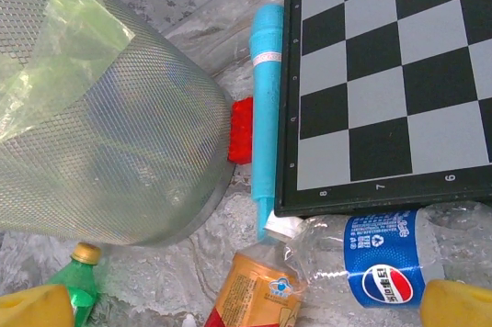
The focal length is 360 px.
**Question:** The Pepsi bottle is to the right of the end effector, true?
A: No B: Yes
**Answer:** B: Yes

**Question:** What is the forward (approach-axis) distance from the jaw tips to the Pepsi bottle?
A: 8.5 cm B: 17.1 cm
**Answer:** A: 8.5 cm

